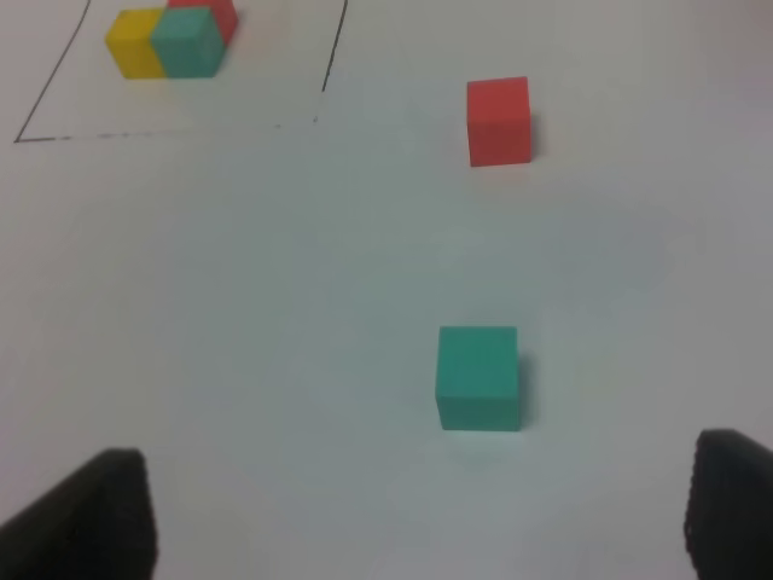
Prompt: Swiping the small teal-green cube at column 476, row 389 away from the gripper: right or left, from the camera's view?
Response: Right.

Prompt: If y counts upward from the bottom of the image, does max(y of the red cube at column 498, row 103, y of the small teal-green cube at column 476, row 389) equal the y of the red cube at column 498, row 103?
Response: Yes.

